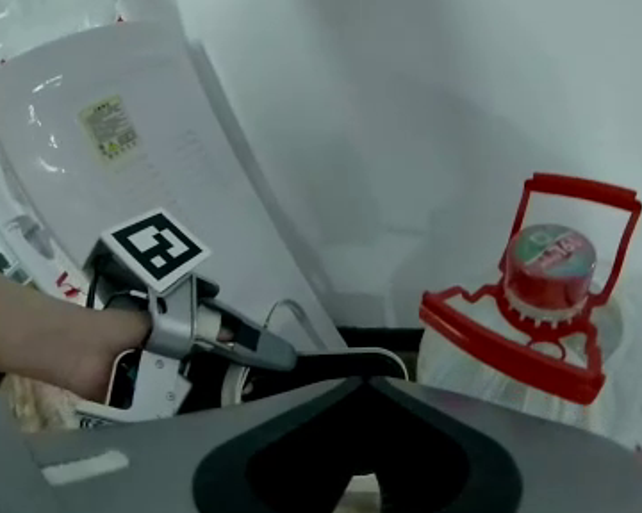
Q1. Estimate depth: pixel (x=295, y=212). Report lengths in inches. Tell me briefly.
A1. Seen from the camera, pixel (x=295, y=212) lies at a depth of 19.3 inches.

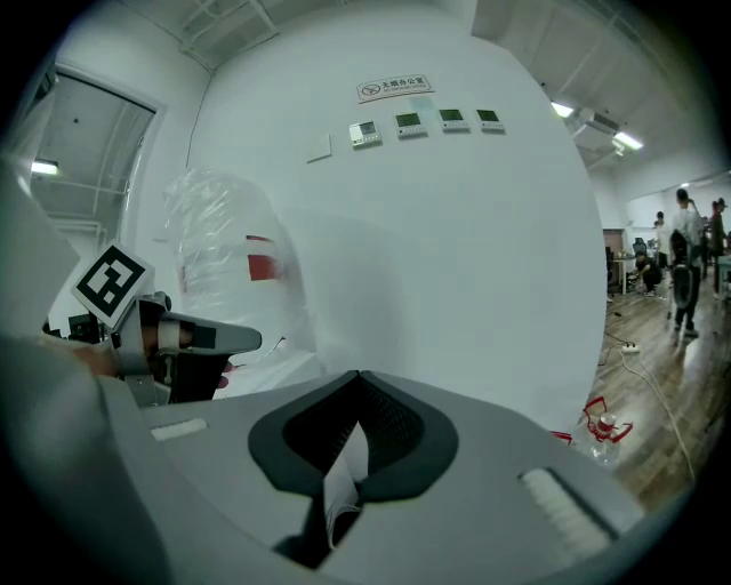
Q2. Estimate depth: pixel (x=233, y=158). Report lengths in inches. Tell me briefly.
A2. Seen from the camera, pixel (x=233, y=158) lies at a depth of 19.3 inches.

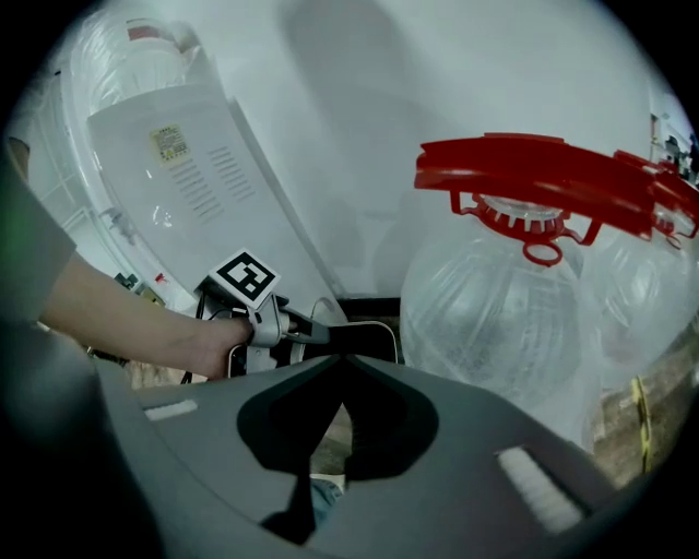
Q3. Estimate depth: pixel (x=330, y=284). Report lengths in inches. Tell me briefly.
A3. Seen from the camera, pixel (x=330, y=284) lies at a depth of 22.0 inches.

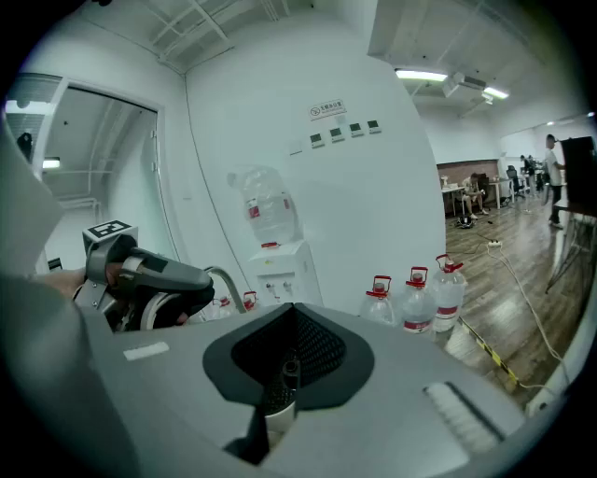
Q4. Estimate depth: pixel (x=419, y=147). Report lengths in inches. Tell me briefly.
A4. Seen from the camera, pixel (x=419, y=147) lies at a depth of 25.7 inches.

